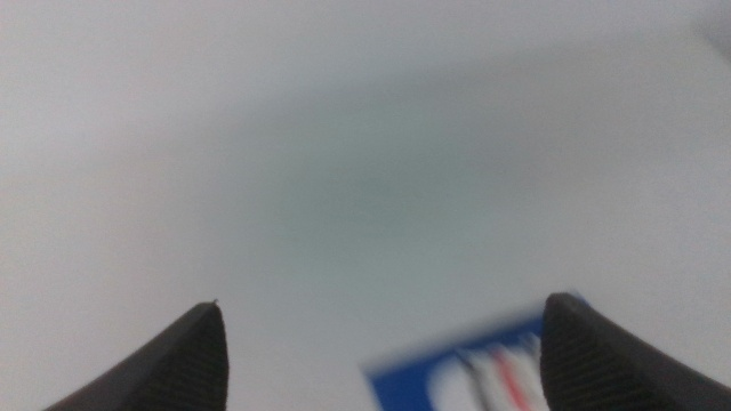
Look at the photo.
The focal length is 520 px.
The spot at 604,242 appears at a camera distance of 513 millimetres.
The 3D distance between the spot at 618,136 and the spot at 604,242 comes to 169 millimetres.
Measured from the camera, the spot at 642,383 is 80 millimetres away.
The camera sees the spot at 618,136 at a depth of 615 millimetres.
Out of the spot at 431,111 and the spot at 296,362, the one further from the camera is the spot at 431,111.
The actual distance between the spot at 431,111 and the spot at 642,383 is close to 567 millimetres.
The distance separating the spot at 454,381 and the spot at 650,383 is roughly 350 millimetres.
